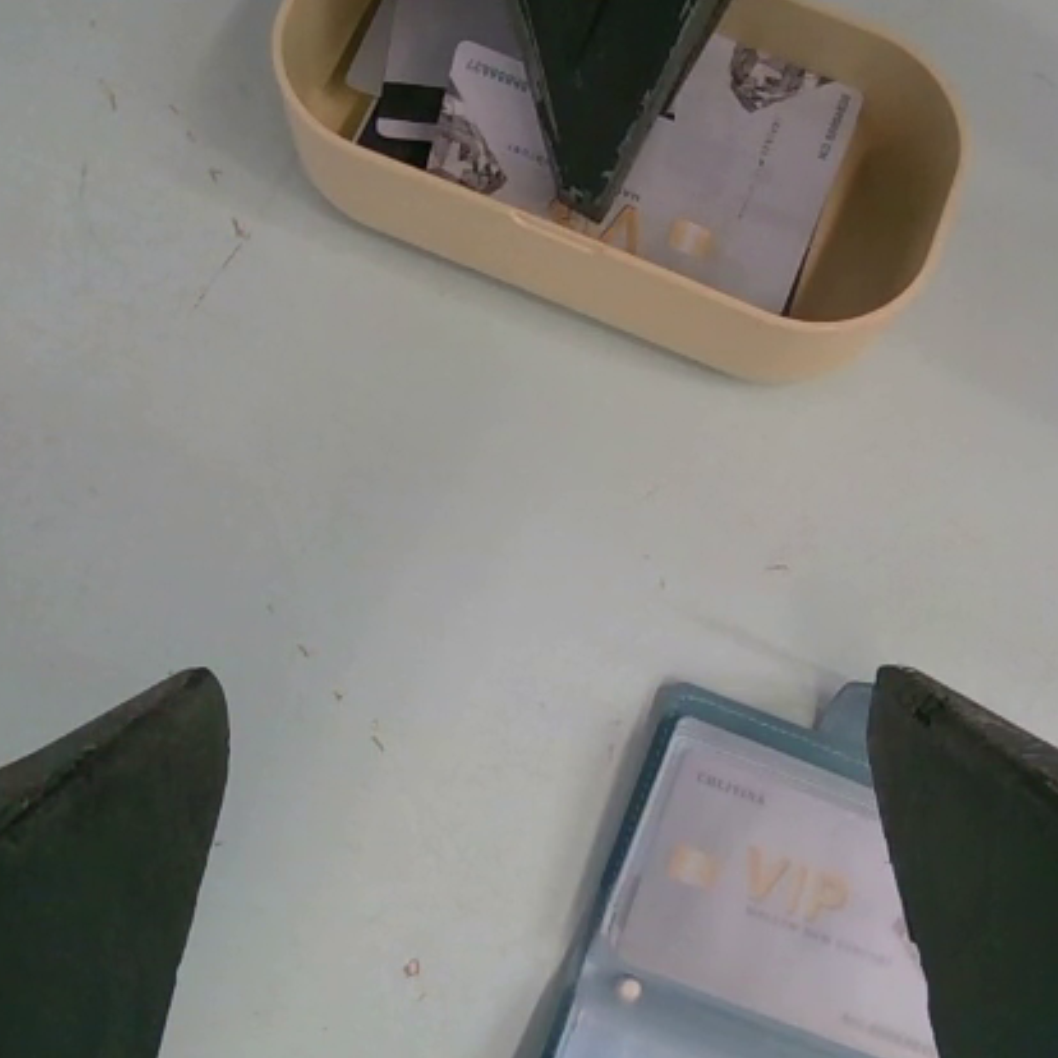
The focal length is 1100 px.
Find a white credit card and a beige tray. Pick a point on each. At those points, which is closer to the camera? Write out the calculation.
White credit card: at (757, 918), depth ≈ 27.0 cm
Beige tray: at (888, 215), depth ≈ 31.7 cm
Comparison: 27.0 < 31.7
Answer: white credit card
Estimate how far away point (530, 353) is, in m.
0.320
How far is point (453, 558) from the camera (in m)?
0.302
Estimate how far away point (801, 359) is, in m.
0.291
